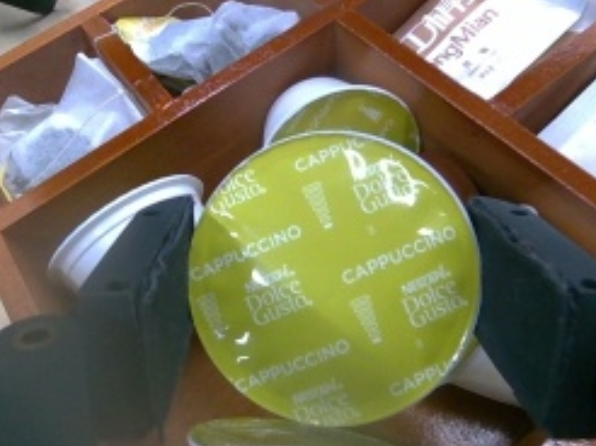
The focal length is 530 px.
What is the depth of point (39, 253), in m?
0.154
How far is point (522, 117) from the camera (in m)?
0.144
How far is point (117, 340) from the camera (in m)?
0.068
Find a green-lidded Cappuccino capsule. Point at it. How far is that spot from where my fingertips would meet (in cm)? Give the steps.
Where the fingertips would meet: at (326, 233), depth ≈ 11.2 cm
Green-lidded Cappuccino capsule: at (330, 277), depth ≈ 8.7 cm
Forward = object depth − fingertip depth = 8.7 − 11.2 = -2.5 cm
Right of the fingertips ≈ -0.1 cm
Down from the fingertips ≈ 0.6 cm
Total distance = √(forward² + right² + down²) = √((-2.5)² + (-0.1)² + 0.6²) = 2.6 cm
